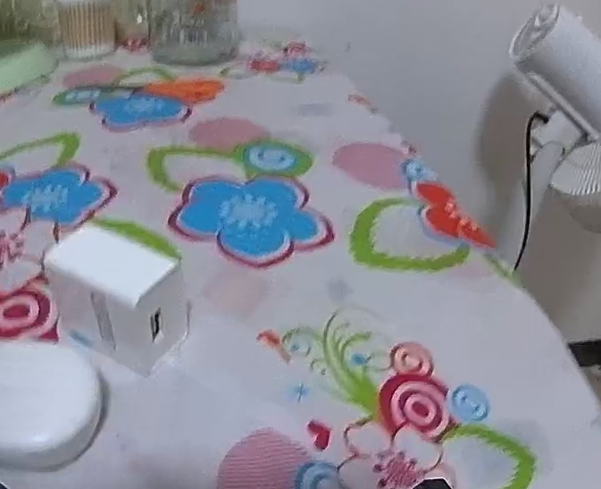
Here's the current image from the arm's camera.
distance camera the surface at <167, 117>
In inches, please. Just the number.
14.9

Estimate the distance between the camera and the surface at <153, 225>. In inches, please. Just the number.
10.4

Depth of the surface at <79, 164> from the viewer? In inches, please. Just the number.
12.5

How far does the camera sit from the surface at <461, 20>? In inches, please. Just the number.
26.1

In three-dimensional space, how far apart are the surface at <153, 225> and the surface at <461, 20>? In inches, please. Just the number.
22.5

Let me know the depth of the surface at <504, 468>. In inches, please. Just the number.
6.7

